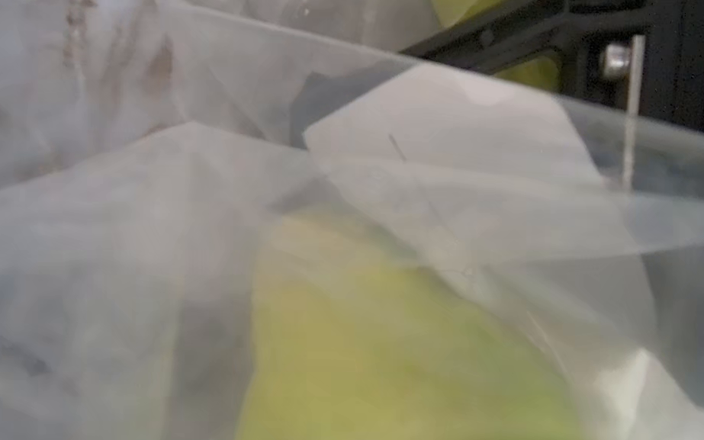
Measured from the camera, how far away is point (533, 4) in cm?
9.4

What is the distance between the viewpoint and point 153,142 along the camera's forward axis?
0.127 meters

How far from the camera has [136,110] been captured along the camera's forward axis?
125mm

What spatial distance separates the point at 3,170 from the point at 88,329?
3.6cm

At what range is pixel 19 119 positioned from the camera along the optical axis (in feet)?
0.380

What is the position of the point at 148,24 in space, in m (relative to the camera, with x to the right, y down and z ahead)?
(-0.048, -0.044, 0.127)

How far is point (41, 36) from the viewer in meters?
0.118

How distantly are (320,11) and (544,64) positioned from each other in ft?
0.231

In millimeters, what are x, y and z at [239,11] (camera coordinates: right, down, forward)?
(-29, -51, 136)

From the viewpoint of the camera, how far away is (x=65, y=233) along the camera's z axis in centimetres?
11.9

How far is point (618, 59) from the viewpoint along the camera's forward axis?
8.1cm

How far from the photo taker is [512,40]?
99 mm

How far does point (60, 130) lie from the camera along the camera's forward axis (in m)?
0.119

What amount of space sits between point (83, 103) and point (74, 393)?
6.0 centimetres

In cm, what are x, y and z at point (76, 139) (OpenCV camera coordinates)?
(-6.0, -1.7, 12.0)
